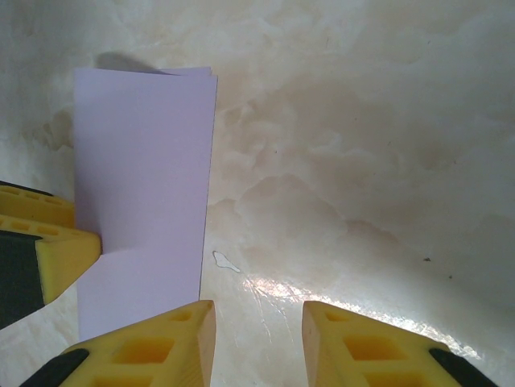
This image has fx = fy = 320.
need to line up on the thin lilac paper sheet seen at (143, 125), how much each way
Answer: Left by 6.0 centimetres, up by 3.4 centimetres.
How far ahead of your fingertips is the thin lilac paper sheet seen at (143, 125), counting only the way the gripper faces?
Answer: 9.6 centimetres.
